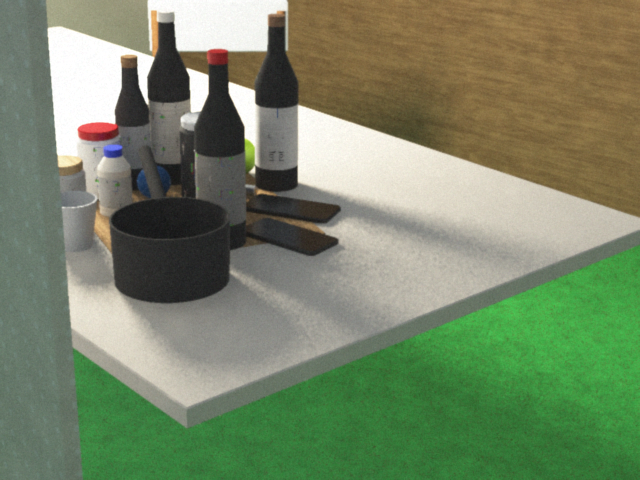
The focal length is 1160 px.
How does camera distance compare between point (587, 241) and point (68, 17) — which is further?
point (68, 17)

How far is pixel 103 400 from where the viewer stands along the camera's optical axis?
9.699 ft

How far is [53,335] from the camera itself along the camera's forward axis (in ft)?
3.850

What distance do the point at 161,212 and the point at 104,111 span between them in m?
0.835

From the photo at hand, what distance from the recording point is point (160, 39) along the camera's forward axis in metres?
1.972

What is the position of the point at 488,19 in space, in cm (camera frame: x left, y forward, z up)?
(-60.6, 416.7, 79.3)

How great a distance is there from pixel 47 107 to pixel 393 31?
3.493 m

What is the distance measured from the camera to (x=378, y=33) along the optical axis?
4.528 metres

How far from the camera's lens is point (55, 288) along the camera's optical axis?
45.58 inches

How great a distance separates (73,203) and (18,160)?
2.169 ft

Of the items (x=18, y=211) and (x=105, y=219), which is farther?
(x=105, y=219)

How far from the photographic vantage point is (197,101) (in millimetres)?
2567

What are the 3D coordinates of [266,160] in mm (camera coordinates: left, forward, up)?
(92, 2002, 137)

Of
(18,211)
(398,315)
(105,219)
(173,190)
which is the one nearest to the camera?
(18,211)

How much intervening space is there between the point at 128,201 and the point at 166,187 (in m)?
0.085

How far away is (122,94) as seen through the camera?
1.967m

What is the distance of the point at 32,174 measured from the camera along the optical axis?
3.679 feet
